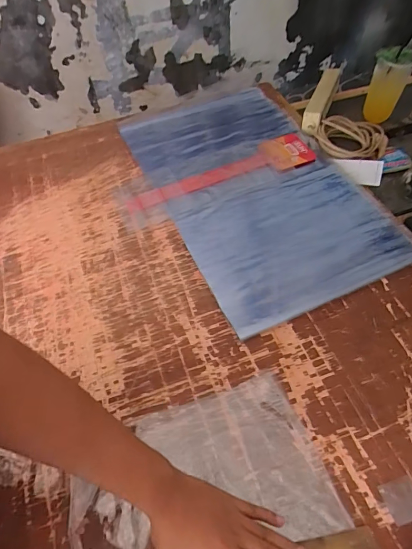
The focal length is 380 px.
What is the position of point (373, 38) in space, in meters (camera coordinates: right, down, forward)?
(0.678, -0.954, 1.547)

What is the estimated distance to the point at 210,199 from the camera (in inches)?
30.86

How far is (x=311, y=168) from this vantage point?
0.829 m

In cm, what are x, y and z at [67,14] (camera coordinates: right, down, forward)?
(-39.2, -73.5, 108.2)

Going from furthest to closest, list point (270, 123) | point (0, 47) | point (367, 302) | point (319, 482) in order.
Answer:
point (0, 47) → point (270, 123) → point (367, 302) → point (319, 482)

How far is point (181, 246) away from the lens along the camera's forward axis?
2.391ft

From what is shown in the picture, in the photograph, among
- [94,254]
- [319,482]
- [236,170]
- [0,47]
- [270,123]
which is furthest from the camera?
[0,47]

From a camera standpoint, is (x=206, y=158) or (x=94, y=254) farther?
(x=206, y=158)

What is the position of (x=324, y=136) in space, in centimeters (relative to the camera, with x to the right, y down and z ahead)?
(27.9, -32.5, 90.4)

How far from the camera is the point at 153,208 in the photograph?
30.87 inches

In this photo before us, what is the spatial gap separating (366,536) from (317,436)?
0.119 m

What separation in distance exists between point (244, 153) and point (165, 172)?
18.5 centimetres

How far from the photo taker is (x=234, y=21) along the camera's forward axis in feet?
4.307

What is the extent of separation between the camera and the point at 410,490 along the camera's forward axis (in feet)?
1.591

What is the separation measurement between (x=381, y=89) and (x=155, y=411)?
910 mm

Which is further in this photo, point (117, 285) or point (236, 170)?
point (236, 170)

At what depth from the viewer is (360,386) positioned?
563mm

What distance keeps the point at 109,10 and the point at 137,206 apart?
72.5 cm

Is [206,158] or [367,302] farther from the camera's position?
[206,158]

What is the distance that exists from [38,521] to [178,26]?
4.504 feet

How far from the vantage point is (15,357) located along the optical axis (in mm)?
354

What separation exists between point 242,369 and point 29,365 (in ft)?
1.054

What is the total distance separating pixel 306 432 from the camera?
527 mm
